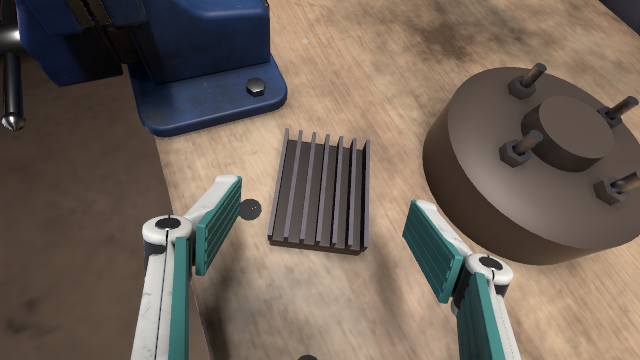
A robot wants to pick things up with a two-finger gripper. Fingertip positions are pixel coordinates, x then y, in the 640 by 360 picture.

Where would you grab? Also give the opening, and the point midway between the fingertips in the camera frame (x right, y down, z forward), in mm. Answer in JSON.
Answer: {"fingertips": [[264, 187], [374, 202]], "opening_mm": 90, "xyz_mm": [0, 12, 259]}

